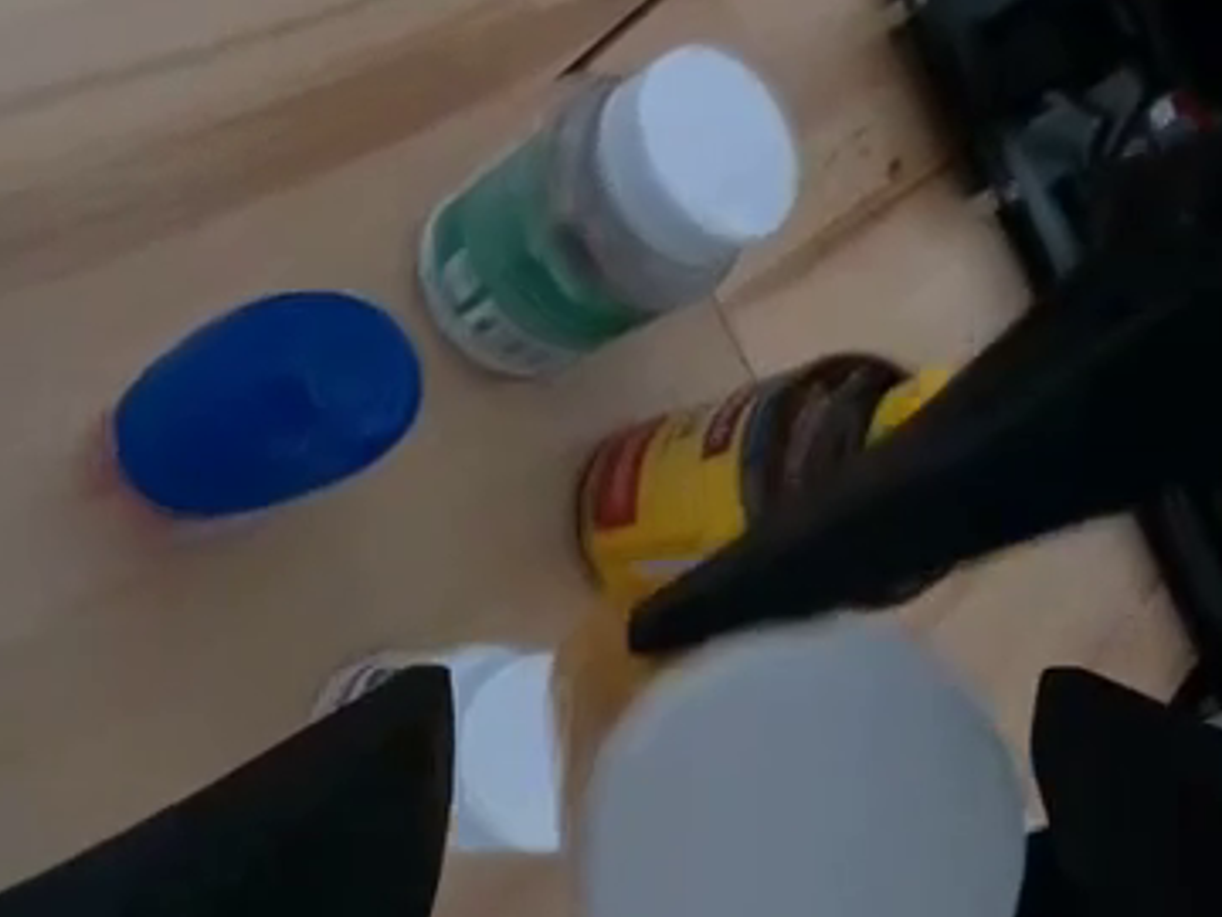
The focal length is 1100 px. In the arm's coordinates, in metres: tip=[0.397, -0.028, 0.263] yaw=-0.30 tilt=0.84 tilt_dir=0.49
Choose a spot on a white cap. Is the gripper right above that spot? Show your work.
White cap: at (802, 860)
Going straight down, the gripper lands at: (757, 721)
Offset right in the picture ≈ 0.001 m
Offset up in the picture ≈ -0.012 m
Picture right, in the arm's axes = (cos(yaw), sin(yaw)) = (cos(-0.30), sin(-0.30)) = (0.955, -0.296)
Picture up, in the arm's axes = (-sin(yaw), cos(yaw)) = (0.296, 0.955)
Move = offset right × picture right + offset up × picture up = 0.001 × (0.955, -0.296) + (-0.012) × (0.296, 0.955) = (-0.003, -0.012) m
New position = tip + move = (0.397, -0.028) + (-0.003, -0.012) = (0.394, -0.040) m
Length of the move = √((-0.003)² + (-0.012)²) = 0.012 m
Lined up (within 0.02 m)? 0.012 < 0.02, so yes
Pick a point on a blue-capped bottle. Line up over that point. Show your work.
Blue-capped bottle: at (266, 402)
Going straight down, the gripper lands at: (757, 721)
Offset right in the picture ≈ -0.011 m
Offset up in the picture ≈ 0.065 m
Picture right, in the arm's axes = (cos(yaw), sin(yaw)) = (cos(-0.30), sin(-0.30)) = (0.955, -0.296)
Picture up, in the arm's axes = (-sin(yaw), cos(yaw)) = (0.296, 0.955)
Move = offset right × picture right + offset up × picture up = -0.011 × (0.955, -0.296) + 0.065 × (0.296, 0.955) = (0.009, 0.065) m
New position = tip + move = (0.397, -0.028) + (0.009, 0.065) = (0.406, 0.037) m
Length of the move = √(0.009² + 0.065²) = 0.066 m
Already lined up (within 0.02 m)? 0.066 ≥ 0.02, so no
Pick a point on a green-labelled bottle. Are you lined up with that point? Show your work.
Green-labelled bottle: at (619, 195)
Going straight down, the gripper lands at: (757, 721)
Offset right in the picture ≈ 0.063 m (measured in the arm's xy plane; from this camera angle, the point appears left of the landing spot)
Offset up in the picture ≈ 0.127 m
Picture right, in the arm's axes = (cos(yaw), sin(yaw)) = (cos(-0.30), sin(-0.30)) = (0.955, -0.296)
Picture up, in the arm's axes = (-sin(yaw), cos(yaw)) = (0.296, 0.955)
Move = offset right × picture right + offset up × picture up = 0.063 × (0.955, -0.296) + 0.127 × (0.296, 0.955) = (0.098, 0.103) m
New position = tip + move = (0.397, -0.028) + (0.098, 0.103) = (0.495, 0.075) m
Length of the move = √(0.098² + 0.103²) = 0.142 m
Lined up (within 0.02 m)? 0.142 ≥ 0.02, so no
